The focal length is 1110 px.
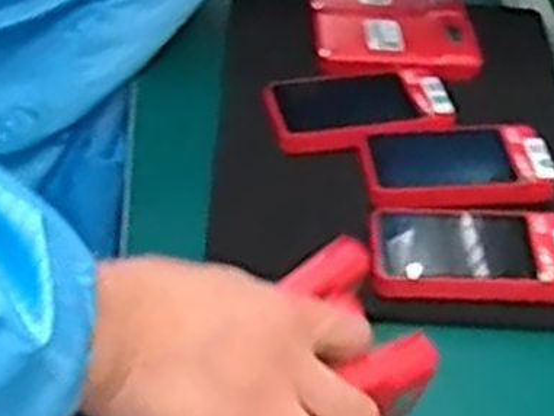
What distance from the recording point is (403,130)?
0.731 meters

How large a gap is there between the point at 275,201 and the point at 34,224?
48.1 cm

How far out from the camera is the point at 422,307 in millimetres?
624

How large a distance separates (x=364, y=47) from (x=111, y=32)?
182 mm

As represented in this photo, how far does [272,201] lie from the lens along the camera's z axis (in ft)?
2.712

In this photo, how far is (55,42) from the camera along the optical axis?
786mm

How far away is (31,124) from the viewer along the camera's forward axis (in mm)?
772

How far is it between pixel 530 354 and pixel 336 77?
26.0 centimetres

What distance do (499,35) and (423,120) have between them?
15.3 cm

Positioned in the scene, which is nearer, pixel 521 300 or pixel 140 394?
pixel 140 394

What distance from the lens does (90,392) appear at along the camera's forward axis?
440 mm

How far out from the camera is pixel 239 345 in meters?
0.469

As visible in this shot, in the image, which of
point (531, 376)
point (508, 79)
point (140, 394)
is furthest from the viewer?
point (508, 79)

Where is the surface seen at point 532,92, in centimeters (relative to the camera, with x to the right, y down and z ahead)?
(18.2, -8.2, 77.9)

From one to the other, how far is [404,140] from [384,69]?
3.04 inches

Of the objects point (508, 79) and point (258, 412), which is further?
point (508, 79)

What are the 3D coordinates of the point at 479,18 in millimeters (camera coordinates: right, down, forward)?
(161, -151, 874)

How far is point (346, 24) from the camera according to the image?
0.843 m

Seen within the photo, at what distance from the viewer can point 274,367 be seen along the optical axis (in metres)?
0.472

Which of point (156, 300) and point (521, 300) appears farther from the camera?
point (521, 300)

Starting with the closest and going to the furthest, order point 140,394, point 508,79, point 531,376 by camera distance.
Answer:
point 140,394 → point 531,376 → point 508,79

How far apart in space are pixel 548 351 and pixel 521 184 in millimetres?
122

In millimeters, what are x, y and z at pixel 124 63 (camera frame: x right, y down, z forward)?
(-107, -102, 792)
